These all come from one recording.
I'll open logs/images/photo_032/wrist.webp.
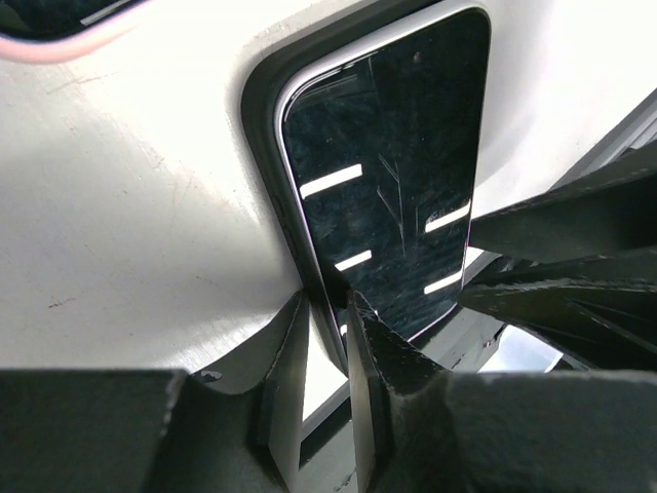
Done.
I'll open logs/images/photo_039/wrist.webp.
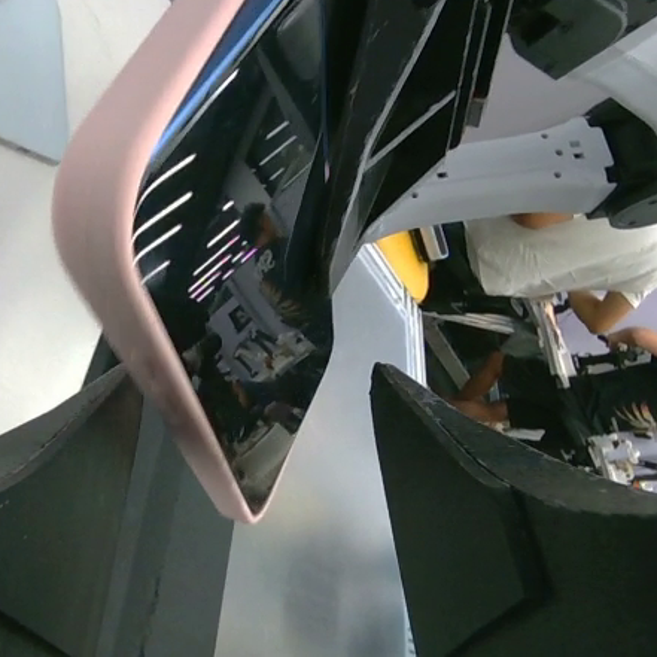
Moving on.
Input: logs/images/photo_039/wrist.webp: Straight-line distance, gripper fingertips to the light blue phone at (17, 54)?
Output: 0.348 m
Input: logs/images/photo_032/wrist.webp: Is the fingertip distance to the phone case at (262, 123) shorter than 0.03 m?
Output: no
